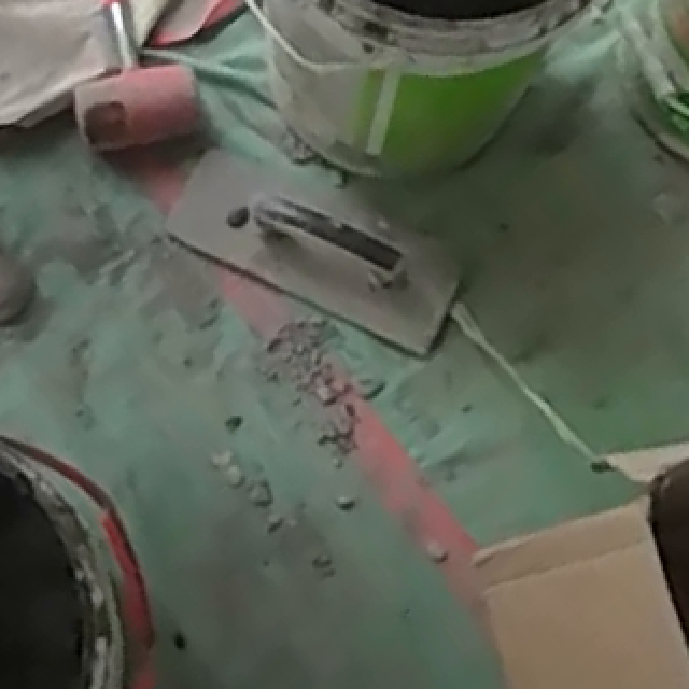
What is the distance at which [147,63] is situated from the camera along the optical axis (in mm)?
1346

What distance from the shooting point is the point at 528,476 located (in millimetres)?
1241

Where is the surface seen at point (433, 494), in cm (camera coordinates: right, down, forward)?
(8.5, 14.1, 122.6)

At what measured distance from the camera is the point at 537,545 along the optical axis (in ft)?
3.536

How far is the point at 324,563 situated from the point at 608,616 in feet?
0.962

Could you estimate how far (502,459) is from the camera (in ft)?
4.109

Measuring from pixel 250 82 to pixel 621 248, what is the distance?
43.0cm

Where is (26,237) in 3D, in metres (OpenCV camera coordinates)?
(-0.329, -0.111, 1.299)

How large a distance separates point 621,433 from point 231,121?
514 mm

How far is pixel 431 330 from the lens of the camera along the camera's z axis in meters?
1.283

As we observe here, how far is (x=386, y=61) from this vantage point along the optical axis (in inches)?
40.28

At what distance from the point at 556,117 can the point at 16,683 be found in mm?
781

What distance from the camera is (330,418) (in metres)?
1.255

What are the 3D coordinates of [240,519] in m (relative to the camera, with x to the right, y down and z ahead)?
(-0.100, 0.166, 1.224)

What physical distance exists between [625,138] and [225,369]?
0.491 m

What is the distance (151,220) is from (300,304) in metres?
0.183

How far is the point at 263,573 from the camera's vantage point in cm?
121.0

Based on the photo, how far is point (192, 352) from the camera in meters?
1.267

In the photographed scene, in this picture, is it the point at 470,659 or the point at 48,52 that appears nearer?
the point at 470,659

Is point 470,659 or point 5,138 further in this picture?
point 5,138
